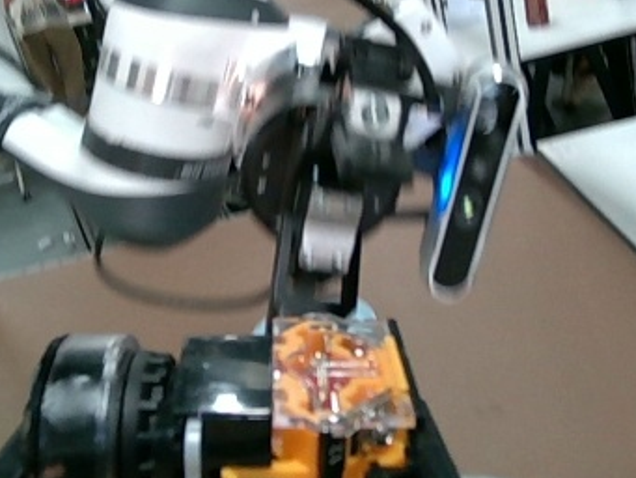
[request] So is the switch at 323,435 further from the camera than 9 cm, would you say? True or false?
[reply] True
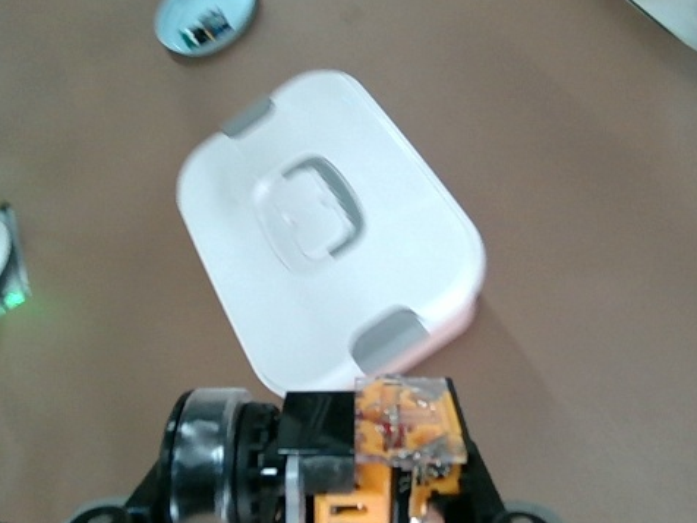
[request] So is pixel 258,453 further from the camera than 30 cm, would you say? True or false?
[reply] False
